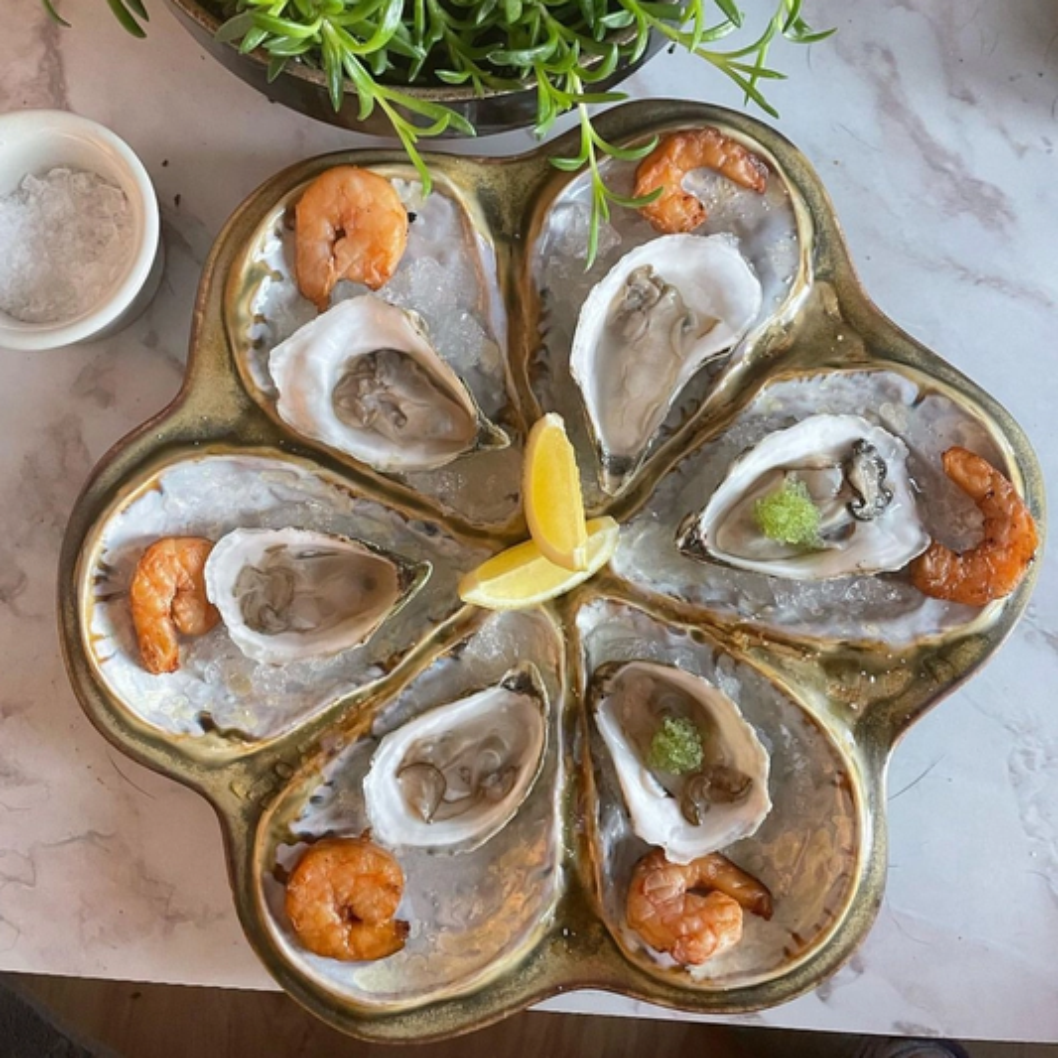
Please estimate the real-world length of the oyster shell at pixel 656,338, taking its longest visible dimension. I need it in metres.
0.083
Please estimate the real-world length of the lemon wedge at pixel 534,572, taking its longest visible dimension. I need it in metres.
0.048
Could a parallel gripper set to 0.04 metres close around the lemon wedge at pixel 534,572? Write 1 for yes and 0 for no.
1
